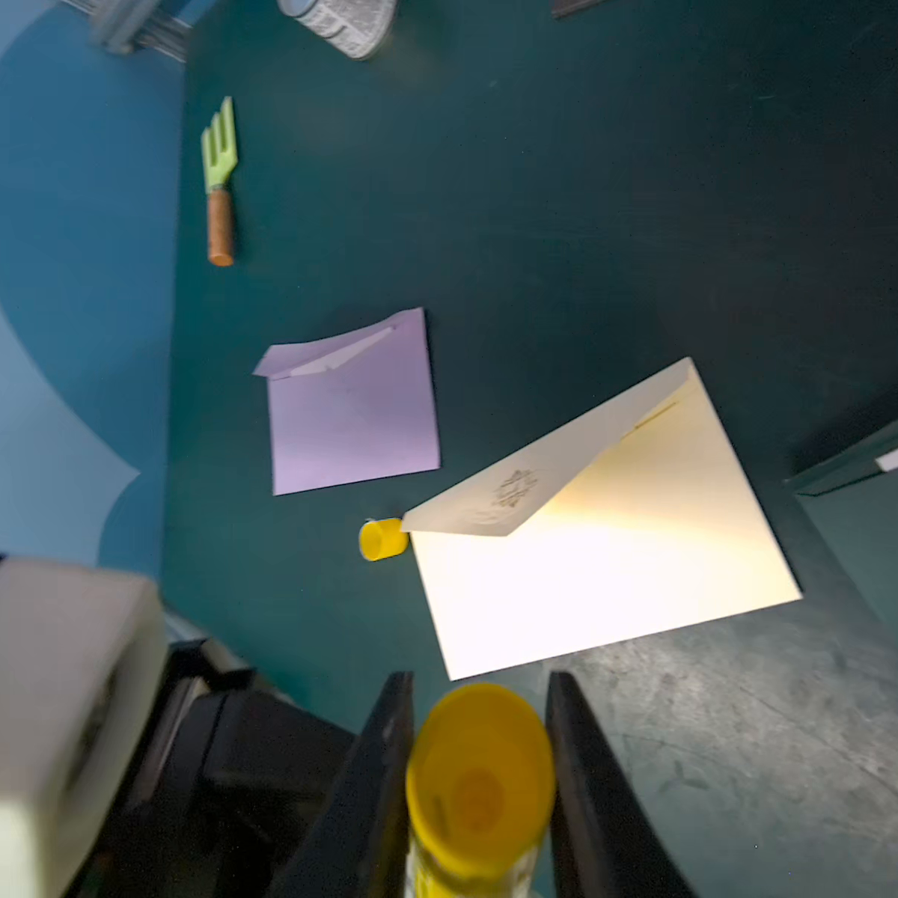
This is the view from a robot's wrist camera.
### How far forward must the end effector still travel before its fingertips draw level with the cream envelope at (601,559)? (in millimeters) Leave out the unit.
154

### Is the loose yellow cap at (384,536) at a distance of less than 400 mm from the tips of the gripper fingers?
yes

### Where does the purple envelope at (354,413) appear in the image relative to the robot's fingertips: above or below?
above

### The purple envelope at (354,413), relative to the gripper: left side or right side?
left

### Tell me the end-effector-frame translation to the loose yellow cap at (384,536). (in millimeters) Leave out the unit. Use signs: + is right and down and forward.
(-65, 146, 229)

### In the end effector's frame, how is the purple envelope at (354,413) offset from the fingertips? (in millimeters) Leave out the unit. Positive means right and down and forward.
(-98, 92, 310)

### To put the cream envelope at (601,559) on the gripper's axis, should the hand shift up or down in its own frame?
down

